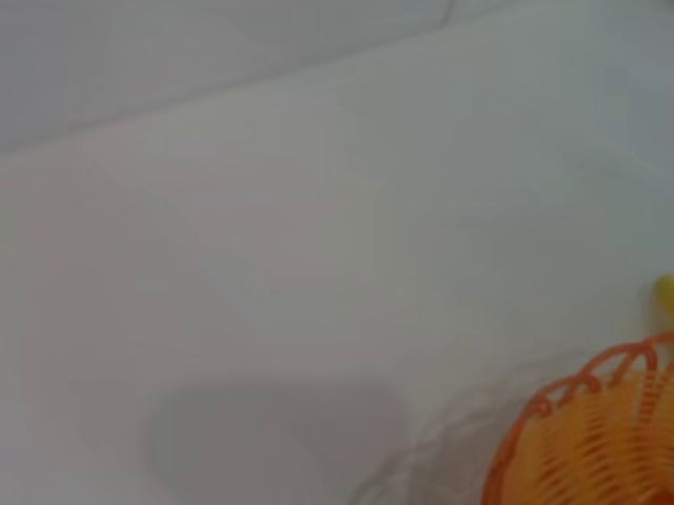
Q1. If you measured from the camera, how much farther would point (558, 54) be than the basket @ (558, 395)?
A1. ~10.1 in

Q2. I want to know how far point (566, 123) is from the camera.
A2. ~19.0 in

Q3. Point (331, 206) — depth?
A3. ~14.2 in

Q4. Depth reading at point (495, 76)?
A4. ~20.0 in

Q5. What's the depth of the banana @ (666, 295) in this frame?
A5. ~14.0 in

Q6. What is the distance between the camera and point (491, 159)?
A6. ~16.9 in

